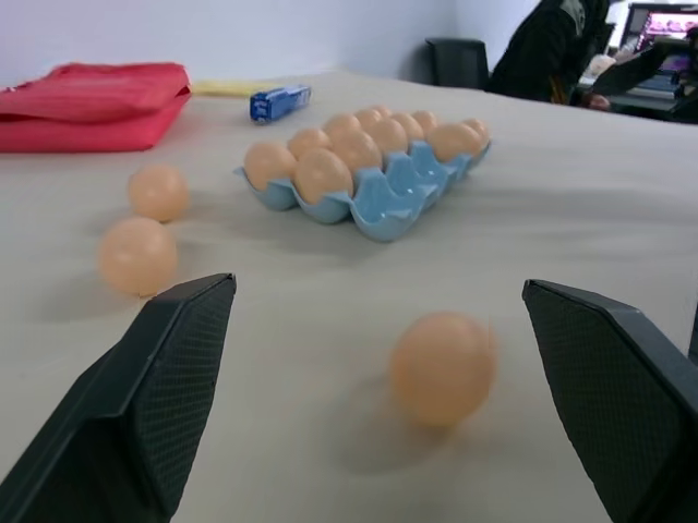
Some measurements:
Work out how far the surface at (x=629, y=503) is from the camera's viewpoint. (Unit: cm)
Approximately 6.5 cm.
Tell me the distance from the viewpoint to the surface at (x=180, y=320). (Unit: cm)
It's 7.1 cm away.
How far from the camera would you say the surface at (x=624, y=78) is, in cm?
The surface at (x=624, y=78) sits about 34.1 cm away.
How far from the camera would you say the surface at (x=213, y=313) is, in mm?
Estimated at 87 mm.
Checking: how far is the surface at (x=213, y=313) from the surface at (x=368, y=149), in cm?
They're about 25.8 cm apart.
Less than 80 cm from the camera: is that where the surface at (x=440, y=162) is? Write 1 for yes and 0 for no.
1
